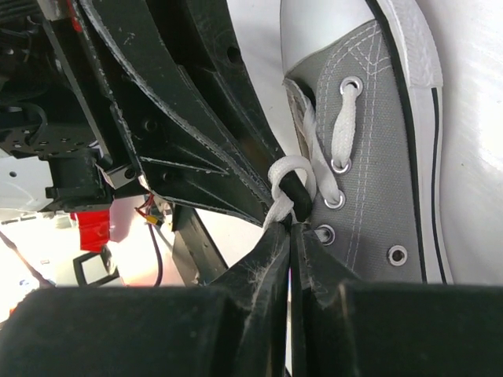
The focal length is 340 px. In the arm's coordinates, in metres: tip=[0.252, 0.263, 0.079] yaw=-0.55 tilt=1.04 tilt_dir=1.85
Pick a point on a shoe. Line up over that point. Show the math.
Shoe: pixel (360, 53)
Spot straight below the gripper: (390, 200)
Error right in the picture ≈ 0.006 m, after correcting for the viewing angle (in raw pixels, the point is left of the landing spot)
Error up in the picture ≈ 0.076 m
Picture right, in the arm's axes = (cos(yaw), sin(yaw)) = (cos(-0.55), sin(-0.55)) = (0.853, -0.523)
Picture up, in the arm's axes = (-sin(yaw), cos(yaw)) = (0.523, 0.853)
Move = error right × picture right + error up × picture up = 0.006 × (0.853, -0.523) + 0.076 × (0.523, 0.853) = (0.045, 0.062) m
Goal = tip + move = (0.252, 0.263) + (0.045, 0.062) = (0.297, 0.325) m
Length of the move = √(0.045² + 0.062²) = 0.077 m
Lined up already (within 0.02 m)? 0.077 ≥ 0.02, so no
